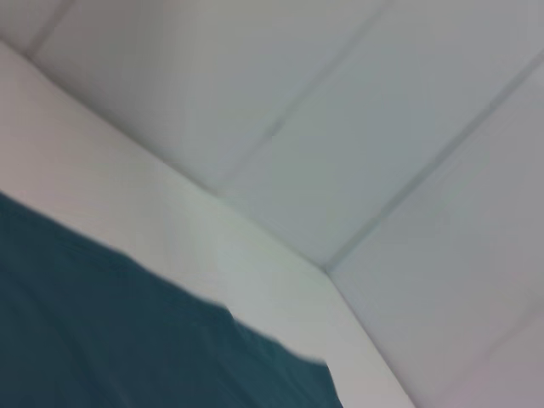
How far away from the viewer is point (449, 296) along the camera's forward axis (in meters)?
1.041

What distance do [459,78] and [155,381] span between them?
36.49 inches

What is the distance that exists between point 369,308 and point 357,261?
0.406 feet

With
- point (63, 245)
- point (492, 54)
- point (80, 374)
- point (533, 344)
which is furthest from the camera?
point (492, 54)

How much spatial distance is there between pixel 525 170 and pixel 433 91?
0.246 meters

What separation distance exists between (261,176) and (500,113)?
0.559 metres

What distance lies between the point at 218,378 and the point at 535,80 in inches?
39.17

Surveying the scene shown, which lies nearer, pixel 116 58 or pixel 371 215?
pixel 116 58

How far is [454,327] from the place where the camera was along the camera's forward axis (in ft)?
3.300

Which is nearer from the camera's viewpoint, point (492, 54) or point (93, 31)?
point (93, 31)

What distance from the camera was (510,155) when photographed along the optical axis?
109.6 cm

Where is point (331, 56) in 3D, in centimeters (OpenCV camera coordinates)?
(11.8, -27.6, 94.9)

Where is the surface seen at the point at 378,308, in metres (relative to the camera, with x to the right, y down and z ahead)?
(0.243, 0.221, 1.128)

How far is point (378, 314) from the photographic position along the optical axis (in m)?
1.122

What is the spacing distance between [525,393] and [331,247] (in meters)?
0.504

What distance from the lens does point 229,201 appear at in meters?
1.035

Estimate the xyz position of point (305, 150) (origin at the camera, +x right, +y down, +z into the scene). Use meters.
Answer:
(0.079, -0.116, 1.043)

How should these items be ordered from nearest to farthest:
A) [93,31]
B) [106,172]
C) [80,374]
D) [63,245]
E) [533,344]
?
[80,374] → [63,245] → [106,172] → [93,31] → [533,344]

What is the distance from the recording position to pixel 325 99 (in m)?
0.996

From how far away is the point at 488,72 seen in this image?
1115 mm

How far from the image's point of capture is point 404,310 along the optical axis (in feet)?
3.571

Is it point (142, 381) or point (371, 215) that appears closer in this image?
point (142, 381)

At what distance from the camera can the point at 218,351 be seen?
1.787ft
